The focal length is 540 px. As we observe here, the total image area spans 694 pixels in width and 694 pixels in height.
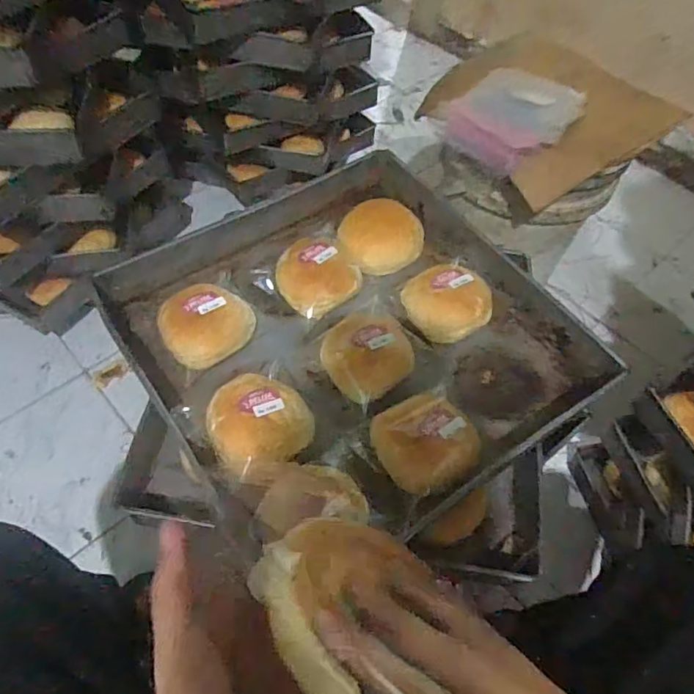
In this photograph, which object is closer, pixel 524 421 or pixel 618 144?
pixel 524 421

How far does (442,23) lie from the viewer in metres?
1.622

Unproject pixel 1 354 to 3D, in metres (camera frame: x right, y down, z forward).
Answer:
(-0.639, 0.014, 0.994)

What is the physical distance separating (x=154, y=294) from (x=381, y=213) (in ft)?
0.933

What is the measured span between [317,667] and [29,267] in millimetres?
929

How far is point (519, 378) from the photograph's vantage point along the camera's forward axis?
59.1 centimetres

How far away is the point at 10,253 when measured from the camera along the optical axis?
895 millimetres

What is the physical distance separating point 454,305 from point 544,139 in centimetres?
37.4

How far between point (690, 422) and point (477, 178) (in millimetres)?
473

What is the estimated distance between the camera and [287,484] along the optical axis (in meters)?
0.482

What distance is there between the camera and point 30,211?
0.881 metres

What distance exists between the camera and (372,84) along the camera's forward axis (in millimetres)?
1162

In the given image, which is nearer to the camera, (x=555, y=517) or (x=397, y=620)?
(x=397, y=620)

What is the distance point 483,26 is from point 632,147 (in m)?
0.972

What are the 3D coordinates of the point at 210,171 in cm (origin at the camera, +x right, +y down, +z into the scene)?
(-29.2, -37.5, 114.9)

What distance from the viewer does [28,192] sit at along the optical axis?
2.828 feet

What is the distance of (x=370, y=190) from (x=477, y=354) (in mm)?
249

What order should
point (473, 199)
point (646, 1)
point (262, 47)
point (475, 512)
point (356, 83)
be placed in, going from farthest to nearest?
point (646, 1) → point (356, 83) → point (262, 47) → point (473, 199) → point (475, 512)

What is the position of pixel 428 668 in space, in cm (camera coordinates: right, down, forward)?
(3.2, 12.7, 21.2)

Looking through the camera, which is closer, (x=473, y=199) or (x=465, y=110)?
(x=465, y=110)

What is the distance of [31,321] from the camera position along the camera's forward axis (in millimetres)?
974

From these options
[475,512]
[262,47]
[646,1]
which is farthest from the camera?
[646,1]

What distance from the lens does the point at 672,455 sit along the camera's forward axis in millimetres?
719
